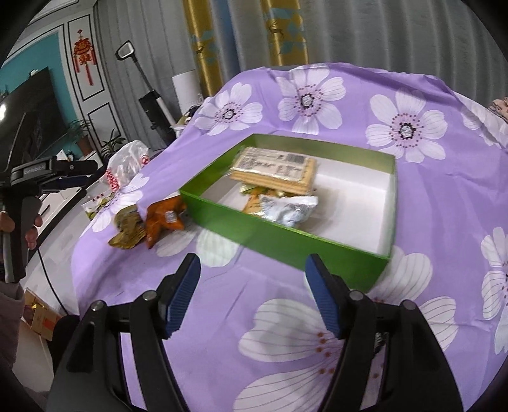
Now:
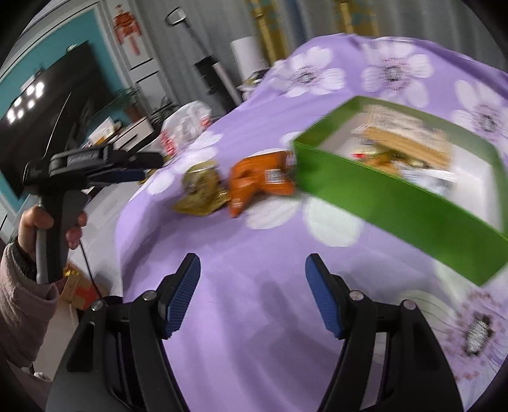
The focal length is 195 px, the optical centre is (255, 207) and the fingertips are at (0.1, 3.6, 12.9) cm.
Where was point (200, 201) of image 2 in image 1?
[125, 237]
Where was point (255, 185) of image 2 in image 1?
[159, 224]
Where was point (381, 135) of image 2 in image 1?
[244, 175]
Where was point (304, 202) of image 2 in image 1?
[197, 233]
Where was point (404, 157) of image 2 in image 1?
[271, 189]
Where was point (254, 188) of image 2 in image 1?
[159, 226]
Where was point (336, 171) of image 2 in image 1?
[212, 210]
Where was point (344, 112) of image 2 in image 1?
[236, 152]
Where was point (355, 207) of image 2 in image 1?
[234, 235]
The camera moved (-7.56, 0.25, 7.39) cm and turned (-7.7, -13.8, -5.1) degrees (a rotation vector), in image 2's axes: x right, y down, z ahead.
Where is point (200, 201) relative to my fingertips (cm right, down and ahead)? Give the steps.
Same point in image 1: (125, 237)
Lens distortion: too large to triangulate
Depth by eye ≈ 24.6 cm
Right of the camera ≈ -7.1 cm
Down from the camera ≈ -0.8 cm
Offset = (right, down, depth) - fingertips = (-7.1, -0.8, 24.6) - (0.1, 3.6, 12.9) = (-7.2, -4.4, 11.7) cm
Between the fingers? no
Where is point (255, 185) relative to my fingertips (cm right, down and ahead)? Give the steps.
Same point in image 1: (159, 224)
Lens distortion: too large to triangulate
Depth by eye ≈ 21.9 cm
Right of the camera = (x - centre x) × depth / focal length = (255 - 255) × 21.9 / 195 = 0.0 cm
Down from the camera = (y - centre y) × depth / focal length = (185 - 207) × 21.9 / 195 = -2.5 cm
Offset = (right, down, depth) - fingertips = (0.0, -2.5, 21.9) - (0.1, 3.6, 12.9) = (-0.1, -6.1, 9.0) cm
Between the fingers? no
